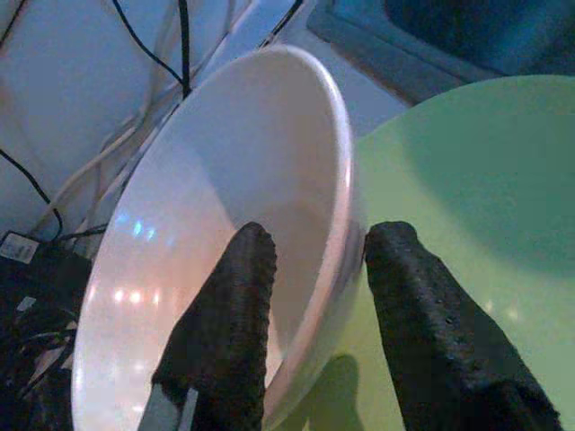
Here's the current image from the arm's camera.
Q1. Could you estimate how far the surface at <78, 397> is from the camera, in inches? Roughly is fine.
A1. Around 6 in.

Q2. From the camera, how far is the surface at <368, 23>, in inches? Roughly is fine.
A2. Around 11 in.

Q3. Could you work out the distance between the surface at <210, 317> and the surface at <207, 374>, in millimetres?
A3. Around 11 mm.

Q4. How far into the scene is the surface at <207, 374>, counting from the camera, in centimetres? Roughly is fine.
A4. Around 6 cm.

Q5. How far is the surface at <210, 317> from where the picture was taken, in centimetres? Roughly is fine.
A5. Around 7 cm.

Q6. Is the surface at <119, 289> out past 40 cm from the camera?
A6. No.

